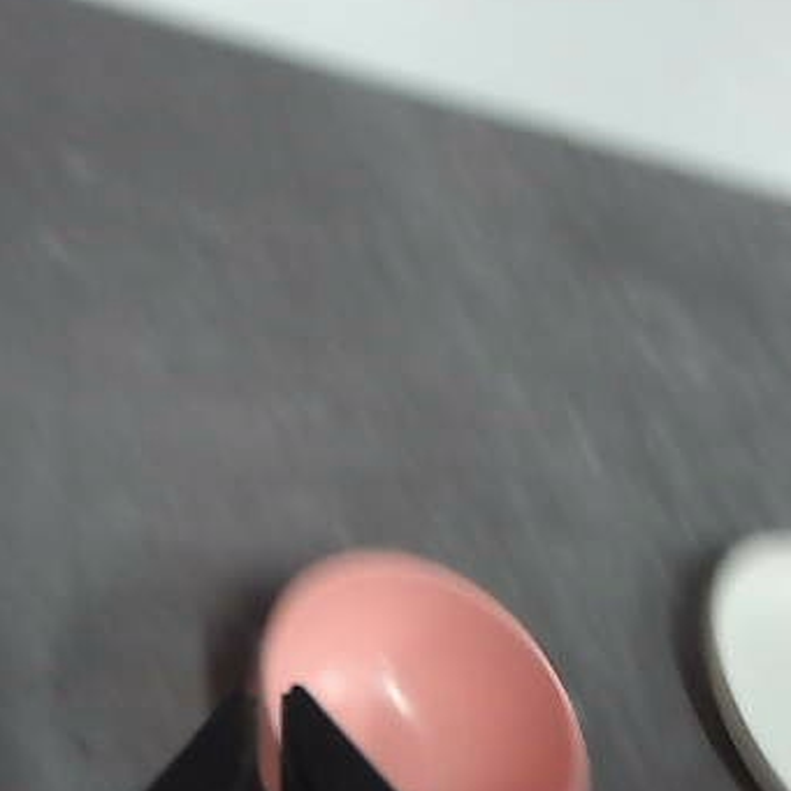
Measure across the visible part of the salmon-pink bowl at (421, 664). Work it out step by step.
Physical span ≈ 12.1 cm
Edges: (260, 652), (587, 769)
Span in the image = √((587 − 260)² + (769 − 652)²) = 347 px
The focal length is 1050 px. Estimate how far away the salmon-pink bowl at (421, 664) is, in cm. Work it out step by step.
Distance = focal length × physical span ÷ span in the image = 1050 × 12.1 ÷ 347 = 36.6 cm
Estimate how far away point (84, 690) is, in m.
0.368
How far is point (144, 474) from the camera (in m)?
0.439
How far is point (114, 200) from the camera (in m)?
0.544
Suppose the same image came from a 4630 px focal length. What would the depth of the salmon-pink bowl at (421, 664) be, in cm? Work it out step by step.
Distance = focal length × physical span ÷ span in the image = 4630 × 12.1 ÷ 347 = 161.4 cm
